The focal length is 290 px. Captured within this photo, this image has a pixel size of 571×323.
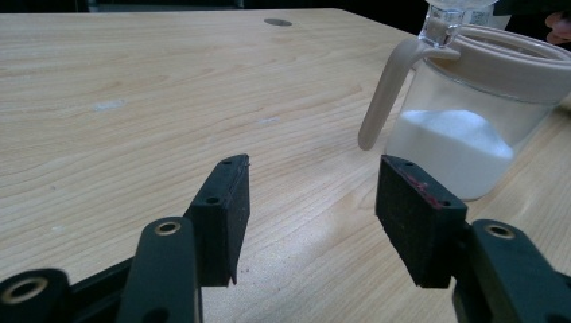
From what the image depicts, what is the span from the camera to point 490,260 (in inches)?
2.38

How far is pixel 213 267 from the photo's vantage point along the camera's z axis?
0.244 ft

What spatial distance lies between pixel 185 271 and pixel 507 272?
2.44 inches

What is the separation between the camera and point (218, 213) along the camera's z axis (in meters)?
0.069

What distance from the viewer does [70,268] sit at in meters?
0.155

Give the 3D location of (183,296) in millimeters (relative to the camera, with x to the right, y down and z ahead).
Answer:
(-17, 22, 47)

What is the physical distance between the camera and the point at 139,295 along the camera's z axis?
0.048 metres

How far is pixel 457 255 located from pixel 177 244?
2.72 inches

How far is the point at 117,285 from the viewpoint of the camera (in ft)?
0.206

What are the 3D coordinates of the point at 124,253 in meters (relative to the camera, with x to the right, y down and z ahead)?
(-0.093, 0.053, 0.168)

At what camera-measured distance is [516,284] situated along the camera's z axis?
5.4 centimetres

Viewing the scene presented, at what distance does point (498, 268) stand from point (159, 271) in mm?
66

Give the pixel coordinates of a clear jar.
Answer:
(472, 121)

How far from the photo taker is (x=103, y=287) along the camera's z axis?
0.061m
